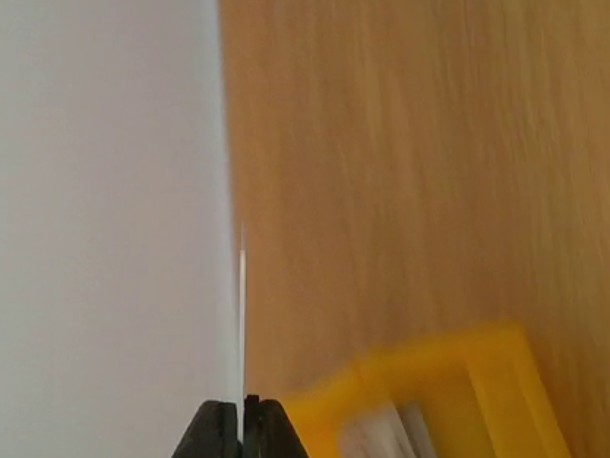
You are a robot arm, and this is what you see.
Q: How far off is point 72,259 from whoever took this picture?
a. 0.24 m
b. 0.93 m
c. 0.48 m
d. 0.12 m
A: c. 0.48 m
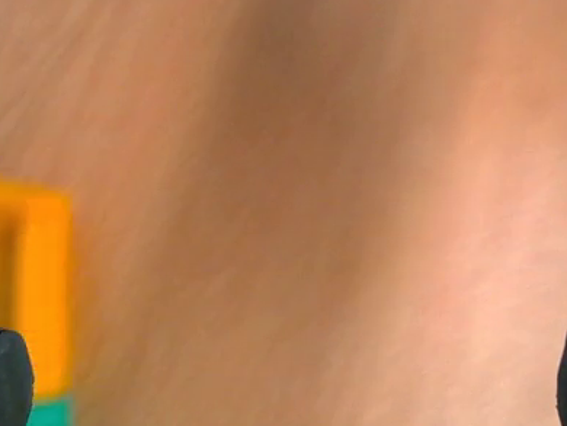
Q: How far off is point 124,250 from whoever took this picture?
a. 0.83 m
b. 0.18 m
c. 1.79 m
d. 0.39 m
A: d. 0.39 m
